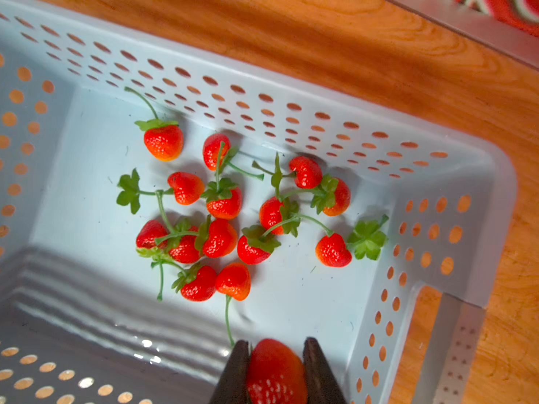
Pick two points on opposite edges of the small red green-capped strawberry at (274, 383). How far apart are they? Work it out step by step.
Actual size ≈ 1.8 cm
Opposite edges: (247, 386), (305, 381)
Size in the image = √((305 - 247)² + (386 - 381)²) = 58 px
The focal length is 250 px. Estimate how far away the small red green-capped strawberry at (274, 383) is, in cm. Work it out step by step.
Distance from the camera = focal length · actual size / size in the image = 250 · 1.8 / 58 = 7.8 cm
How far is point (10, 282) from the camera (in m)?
0.192
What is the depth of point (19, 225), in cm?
18.7
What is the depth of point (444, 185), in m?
0.136
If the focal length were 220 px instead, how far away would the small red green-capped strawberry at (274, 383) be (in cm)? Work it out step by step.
Distance from the camera = focal length · actual size / size in the image = 220 · 1.8 / 58 = 6.8 cm
